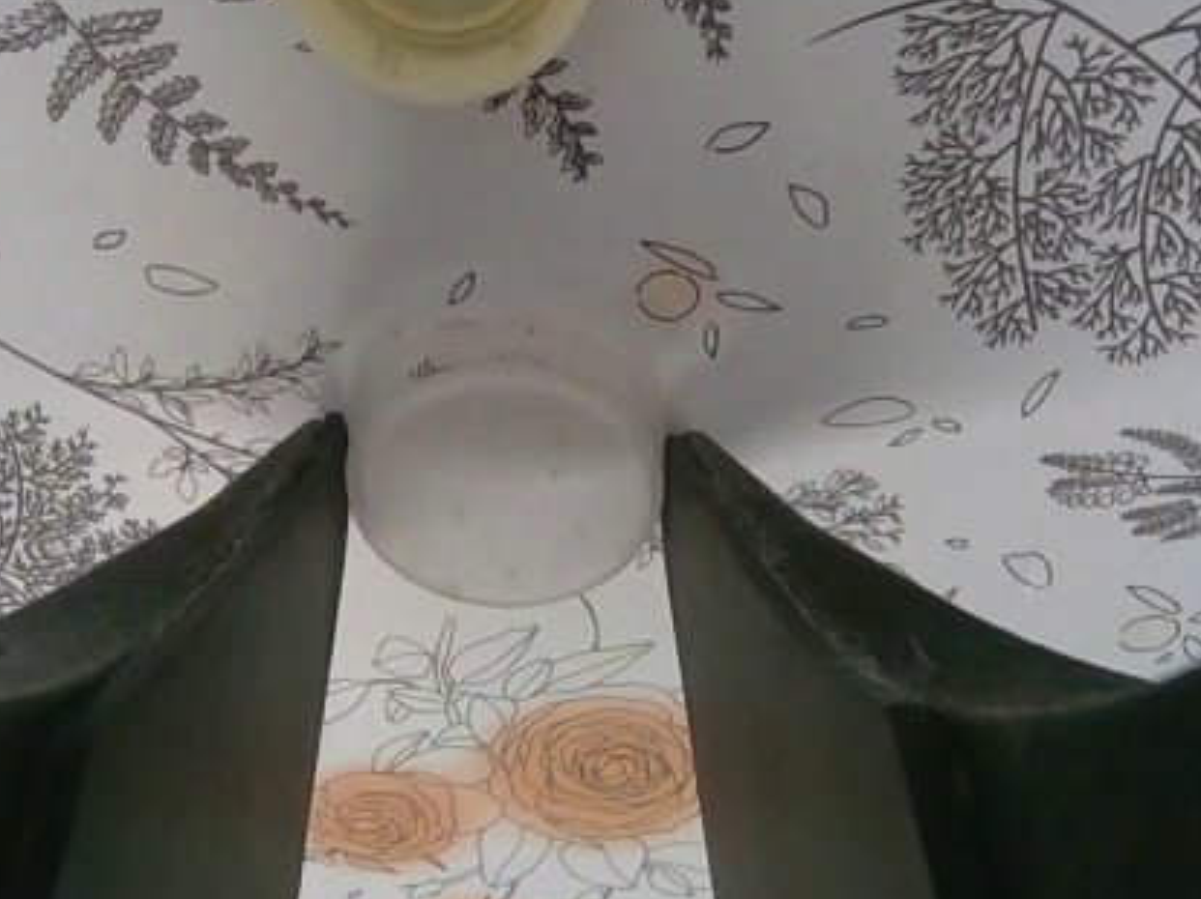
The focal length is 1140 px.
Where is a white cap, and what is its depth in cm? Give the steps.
Position in the image: (506, 497)
Edge pixels: (350, 470), (663, 450)
Span in the image = sqrt((663 - 350)^2 + (470 - 450)^2) = 314 px
Actual span ≈ 3.7 cm
Depth = focal length * actual span / span in the image = 1140 * 3.7 / 314 = 13.4 cm
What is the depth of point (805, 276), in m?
0.14
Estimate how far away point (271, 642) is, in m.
0.10
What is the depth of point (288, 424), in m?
0.15
